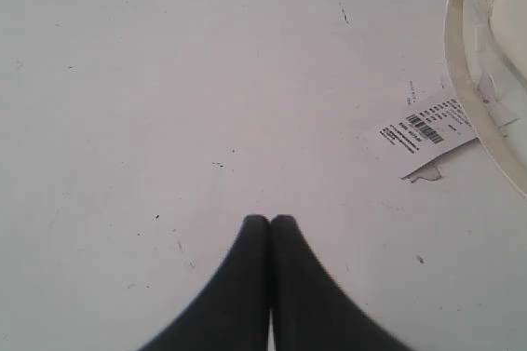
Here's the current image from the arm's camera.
Q1. Is the white paper barcode label at (426, 133) inside 60cm of the manipulator's finger tips? Write 1 for yes and 0 for no.
A1. 1

